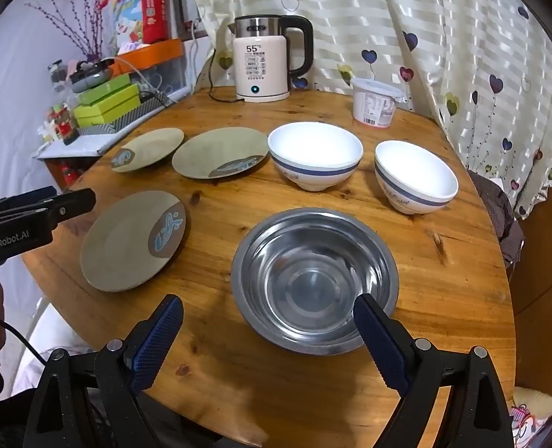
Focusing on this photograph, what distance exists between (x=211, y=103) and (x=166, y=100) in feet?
0.71

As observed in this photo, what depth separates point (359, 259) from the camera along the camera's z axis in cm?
19.5

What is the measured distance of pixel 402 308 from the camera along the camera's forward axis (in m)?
0.18

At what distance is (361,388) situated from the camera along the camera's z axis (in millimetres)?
136

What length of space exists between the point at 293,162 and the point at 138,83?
693 mm

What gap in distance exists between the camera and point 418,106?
0.56 m

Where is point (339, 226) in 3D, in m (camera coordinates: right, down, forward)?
(0.058, 0.002, 0.204)

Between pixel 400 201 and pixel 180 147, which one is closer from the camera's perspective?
pixel 400 201

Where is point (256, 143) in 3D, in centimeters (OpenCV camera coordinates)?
(-2.9, -12.5, 34.0)

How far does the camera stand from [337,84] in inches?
22.98

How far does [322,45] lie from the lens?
0.51 metres

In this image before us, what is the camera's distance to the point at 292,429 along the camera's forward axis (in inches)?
4.60

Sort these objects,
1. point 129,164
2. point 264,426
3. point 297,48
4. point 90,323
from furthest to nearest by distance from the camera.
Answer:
point 297,48, point 129,164, point 90,323, point 264,426

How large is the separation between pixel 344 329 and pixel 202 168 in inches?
10.58

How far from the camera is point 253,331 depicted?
0.565 ft

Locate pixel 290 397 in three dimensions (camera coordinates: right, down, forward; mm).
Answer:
(12, 129, 135)

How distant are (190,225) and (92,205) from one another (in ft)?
0.40

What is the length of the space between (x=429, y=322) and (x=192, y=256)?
246 millimetres

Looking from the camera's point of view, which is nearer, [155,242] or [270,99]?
[155,242]

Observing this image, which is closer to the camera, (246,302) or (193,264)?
(246,302)

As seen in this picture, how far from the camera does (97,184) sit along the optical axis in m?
0.32

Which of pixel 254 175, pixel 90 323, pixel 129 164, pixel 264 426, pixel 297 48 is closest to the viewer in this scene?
pixel 264 426

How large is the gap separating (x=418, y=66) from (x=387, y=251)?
0.59m
